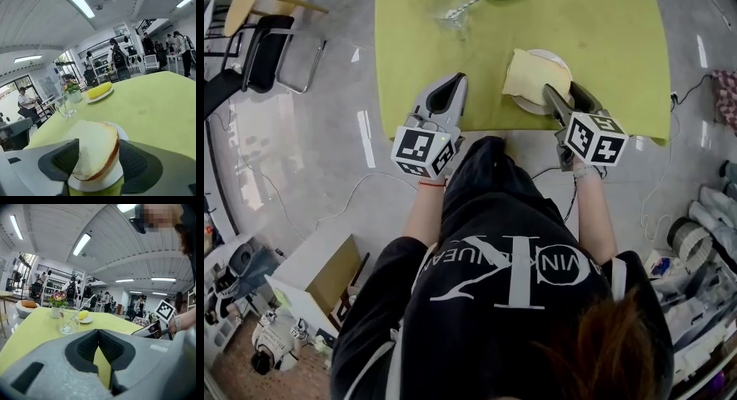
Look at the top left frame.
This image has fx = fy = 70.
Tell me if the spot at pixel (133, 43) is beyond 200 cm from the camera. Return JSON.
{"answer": true}
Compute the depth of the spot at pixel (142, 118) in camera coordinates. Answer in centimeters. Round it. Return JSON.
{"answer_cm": 17}
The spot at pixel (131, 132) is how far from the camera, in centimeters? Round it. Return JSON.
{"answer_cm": 15}
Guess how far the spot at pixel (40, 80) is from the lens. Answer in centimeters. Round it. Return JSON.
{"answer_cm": 341}
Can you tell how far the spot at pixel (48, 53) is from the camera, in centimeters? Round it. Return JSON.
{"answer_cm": 302}
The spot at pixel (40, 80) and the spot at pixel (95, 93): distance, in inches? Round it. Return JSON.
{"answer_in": 177}
